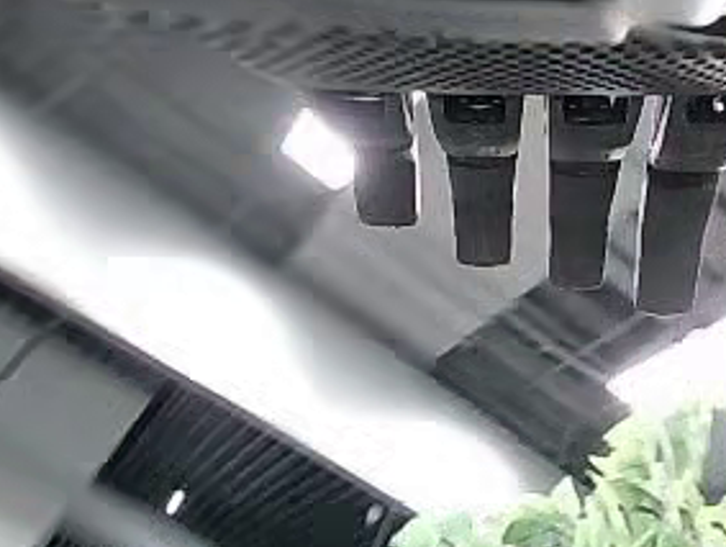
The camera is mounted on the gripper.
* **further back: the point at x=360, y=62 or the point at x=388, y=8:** the point at x=360, y=62
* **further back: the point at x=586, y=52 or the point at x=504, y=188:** the point at x=504, y=188
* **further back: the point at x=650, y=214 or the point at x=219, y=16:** the point at x=650, y=214
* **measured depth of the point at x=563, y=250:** 20.2 cm
